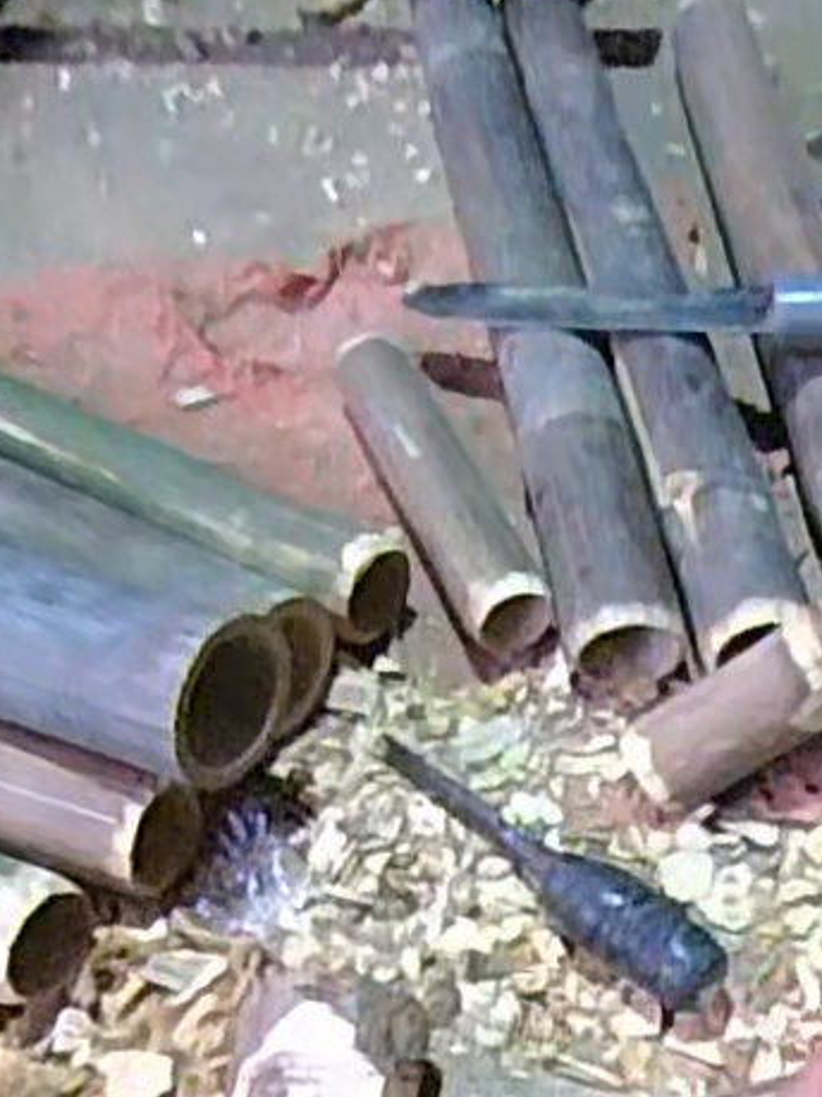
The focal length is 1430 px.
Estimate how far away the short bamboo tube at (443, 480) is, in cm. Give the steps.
Edges: (356, 336), (527, 661)
True size ≈ 19.7 cm
Size in pixels = √((527 − 356)² + (661 − 336)²) = 367 px
Depth = focal length × true size / size in pixels = 1430 × 19.7 / 367 = 76.8 cm
